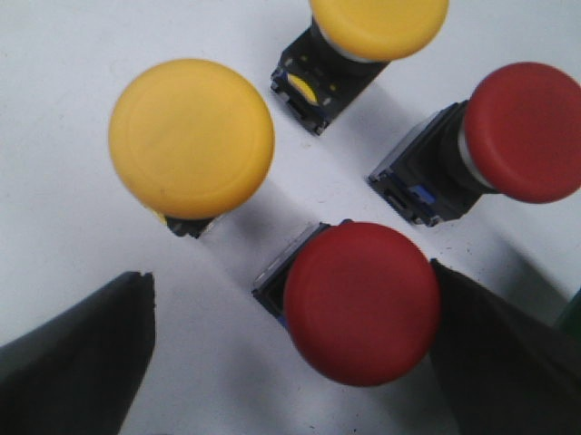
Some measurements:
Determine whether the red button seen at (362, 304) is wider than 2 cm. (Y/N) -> Y.
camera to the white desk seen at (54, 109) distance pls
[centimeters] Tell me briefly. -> Depth: 17.1 cm.
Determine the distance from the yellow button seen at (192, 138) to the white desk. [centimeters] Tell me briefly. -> Roughly 9.9 cm.
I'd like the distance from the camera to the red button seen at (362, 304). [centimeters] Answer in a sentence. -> It's about 10.4 cm away.
